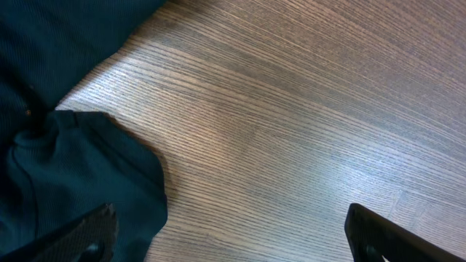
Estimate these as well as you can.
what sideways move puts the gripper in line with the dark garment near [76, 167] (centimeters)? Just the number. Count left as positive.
9
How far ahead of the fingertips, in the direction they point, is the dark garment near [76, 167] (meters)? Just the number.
0.04
